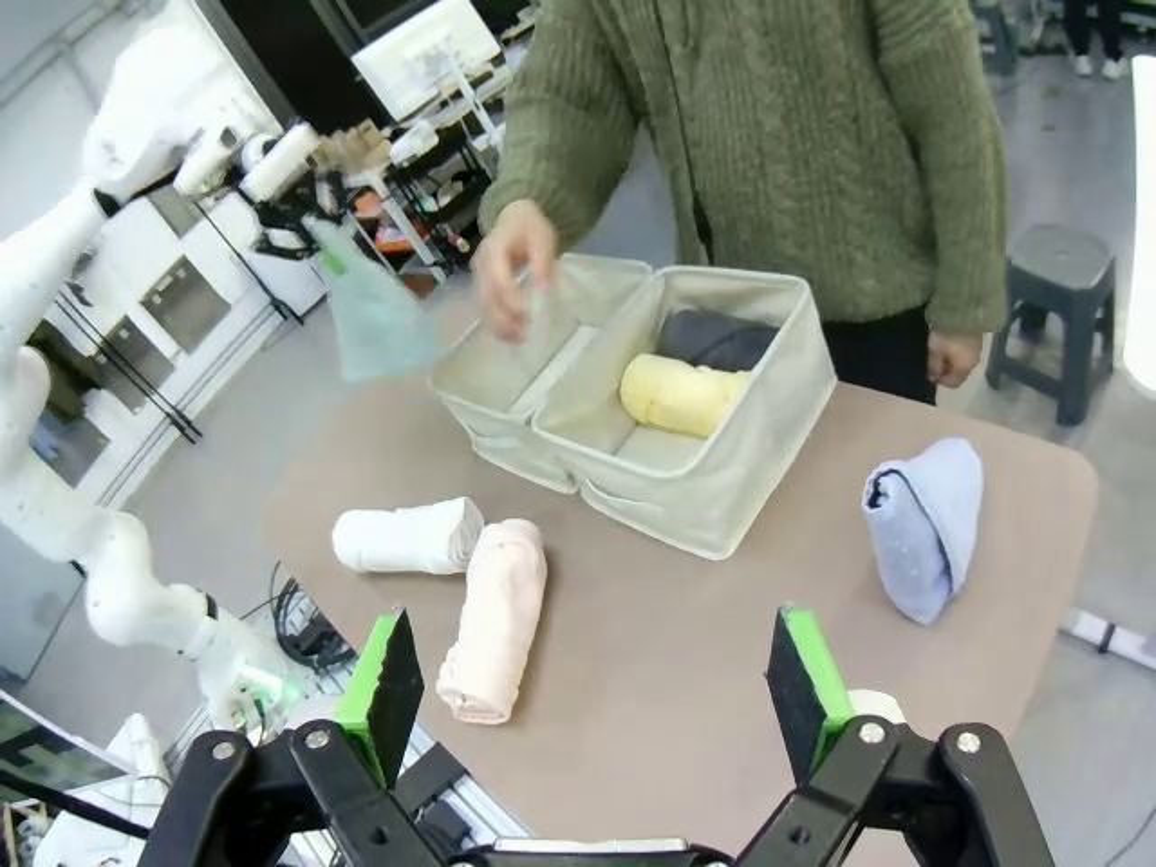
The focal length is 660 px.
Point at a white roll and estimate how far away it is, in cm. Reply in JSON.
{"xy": [430, 540], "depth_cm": 76.6}
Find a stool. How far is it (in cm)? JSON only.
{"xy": [1061, 270], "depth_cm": 126.2}
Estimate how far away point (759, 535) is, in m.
0.660
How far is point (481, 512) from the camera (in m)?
0.863
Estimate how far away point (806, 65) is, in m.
0.552
